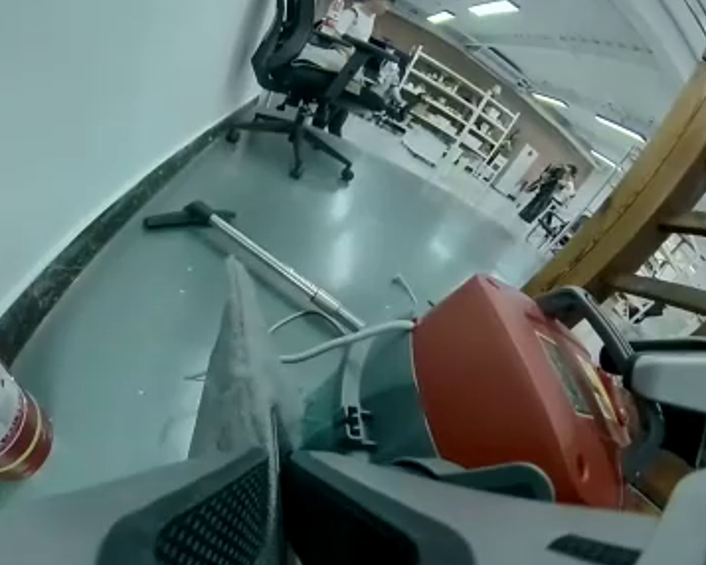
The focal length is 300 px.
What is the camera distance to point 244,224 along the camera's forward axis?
888 mm

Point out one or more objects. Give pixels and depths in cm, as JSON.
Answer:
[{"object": "vacuum wand", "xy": [256, 255], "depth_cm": 70.0}]

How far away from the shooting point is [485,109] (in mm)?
5842

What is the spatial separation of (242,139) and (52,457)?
156.7 centimetres

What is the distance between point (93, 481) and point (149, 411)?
0.140 m

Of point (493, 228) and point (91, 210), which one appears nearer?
point (91, 210)

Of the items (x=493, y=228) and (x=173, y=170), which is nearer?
(x=173, y=170)

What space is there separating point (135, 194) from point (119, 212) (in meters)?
0.081

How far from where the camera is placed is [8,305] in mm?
259

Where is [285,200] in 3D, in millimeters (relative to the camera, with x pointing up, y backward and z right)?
(326, -1133, -253)

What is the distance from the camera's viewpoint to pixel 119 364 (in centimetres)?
39.7

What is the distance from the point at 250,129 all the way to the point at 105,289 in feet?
3.858

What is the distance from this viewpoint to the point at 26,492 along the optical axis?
0.188 metres

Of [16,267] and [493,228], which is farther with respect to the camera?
[493,228]

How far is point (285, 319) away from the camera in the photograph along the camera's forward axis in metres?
0.675

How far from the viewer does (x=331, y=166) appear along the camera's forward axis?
169.0cm

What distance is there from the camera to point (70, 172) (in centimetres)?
35.4

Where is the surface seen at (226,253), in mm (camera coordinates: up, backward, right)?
(80, -726, -325)
